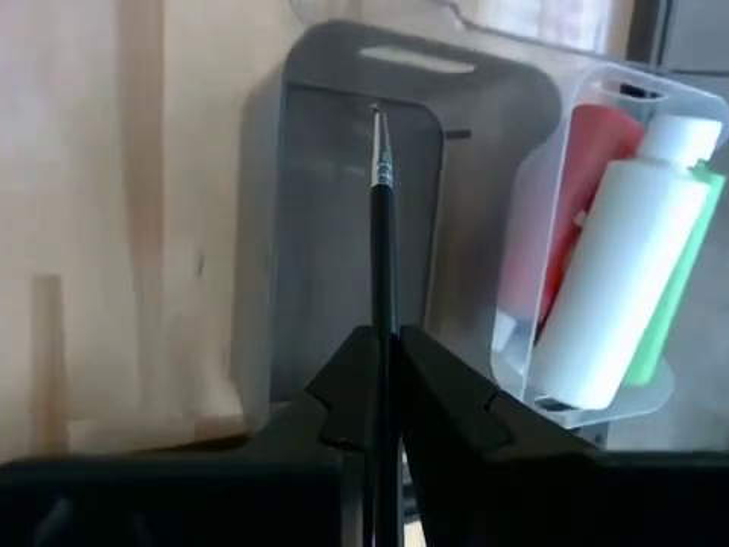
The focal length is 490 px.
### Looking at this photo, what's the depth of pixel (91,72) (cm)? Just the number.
21.3

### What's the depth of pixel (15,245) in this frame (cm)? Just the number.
21.3

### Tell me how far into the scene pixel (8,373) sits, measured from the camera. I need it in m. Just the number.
0.222

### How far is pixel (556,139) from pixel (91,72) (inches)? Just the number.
8.5

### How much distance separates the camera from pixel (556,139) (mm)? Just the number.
241

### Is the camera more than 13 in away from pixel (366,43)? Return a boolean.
False

